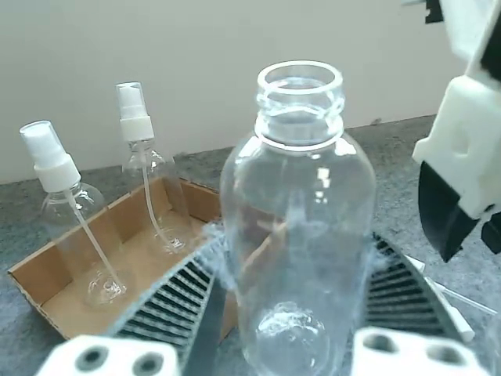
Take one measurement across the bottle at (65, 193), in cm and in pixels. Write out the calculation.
Real span ≈ 14.4 cm
Edge pixels: (36, 121), (111, 303)
Span in the image = √((111 - 36)² + (303 - 121)²) = 197 px
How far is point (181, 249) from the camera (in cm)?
31.2
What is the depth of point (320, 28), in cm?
40.6
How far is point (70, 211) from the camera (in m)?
0.229
